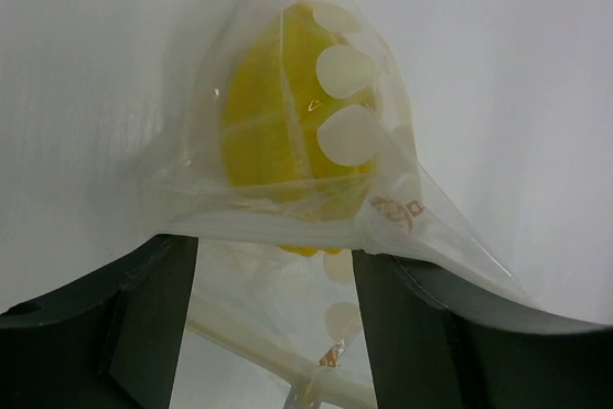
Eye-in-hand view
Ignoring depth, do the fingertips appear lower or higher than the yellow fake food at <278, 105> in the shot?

The fingertips are lower in the shot.

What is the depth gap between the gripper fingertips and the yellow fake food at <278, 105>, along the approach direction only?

The yellow fake food at <278, 105>: 3.9 cm.

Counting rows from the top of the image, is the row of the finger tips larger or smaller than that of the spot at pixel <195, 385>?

The row number is smaller for the finger tips.

